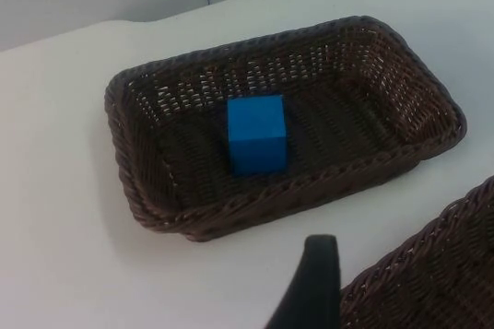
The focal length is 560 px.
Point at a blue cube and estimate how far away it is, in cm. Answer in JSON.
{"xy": [256, 134], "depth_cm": 48.0}
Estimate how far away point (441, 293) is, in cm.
44.3
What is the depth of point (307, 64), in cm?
59.1
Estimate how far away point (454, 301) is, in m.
0.441
